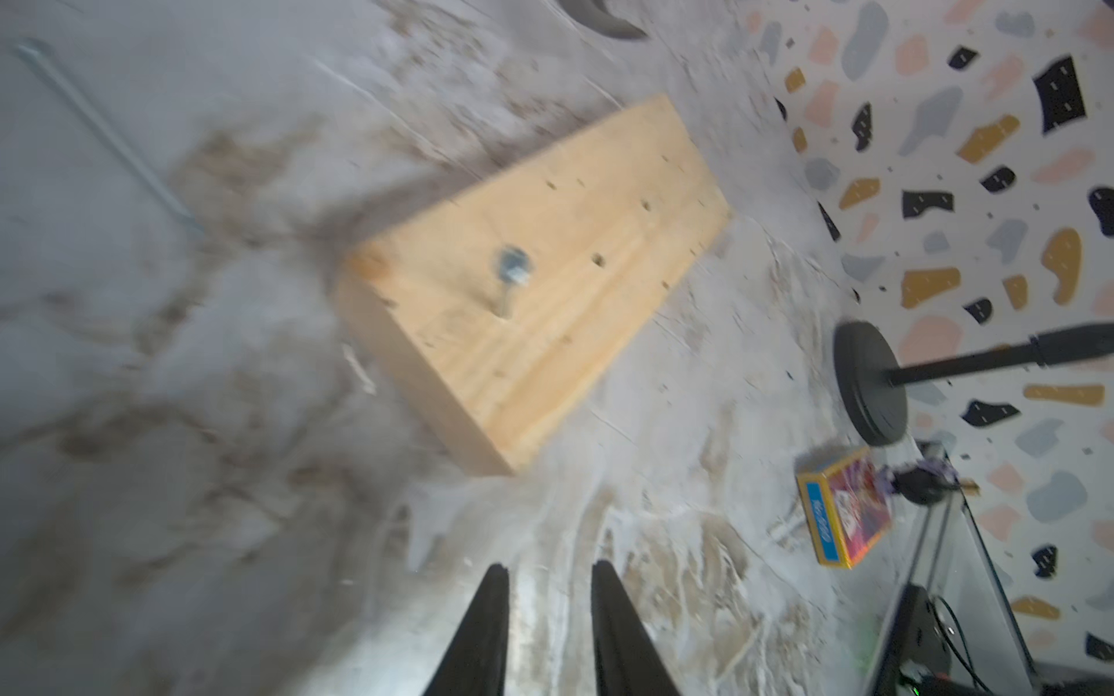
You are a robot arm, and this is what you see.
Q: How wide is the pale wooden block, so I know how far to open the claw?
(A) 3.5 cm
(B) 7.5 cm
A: (B) 7.5 cm
